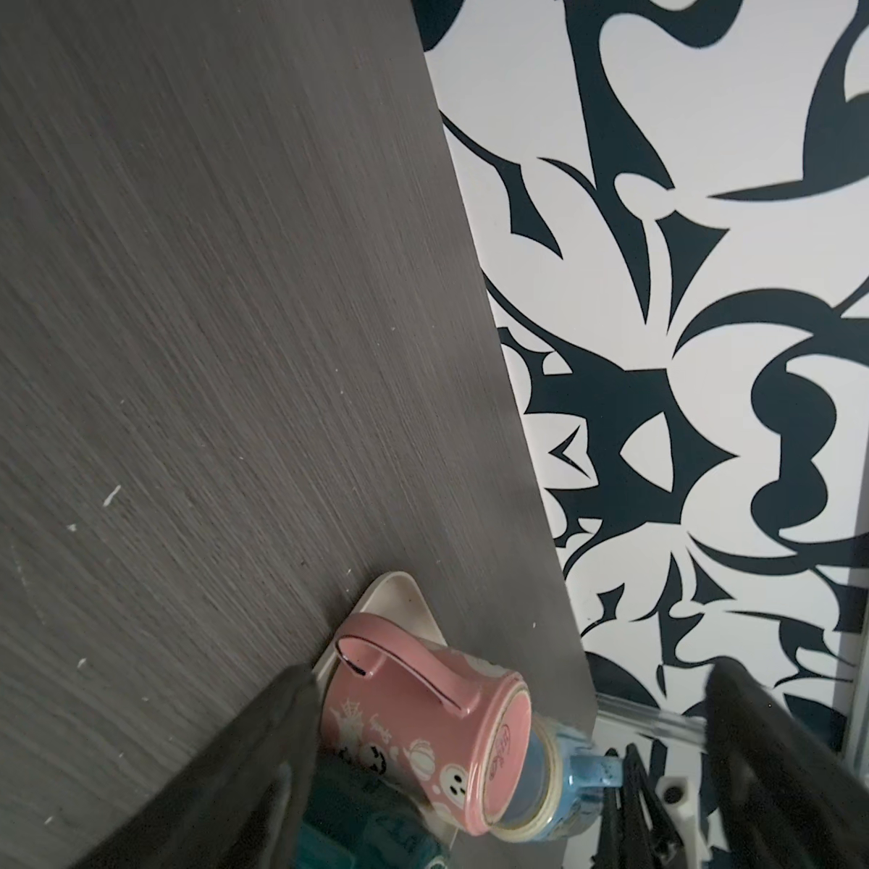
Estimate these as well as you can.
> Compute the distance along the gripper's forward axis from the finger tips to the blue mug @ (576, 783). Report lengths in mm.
About 159 mm, forward only.
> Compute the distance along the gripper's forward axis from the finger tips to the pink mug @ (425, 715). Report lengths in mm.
About 129 mm, forward only.
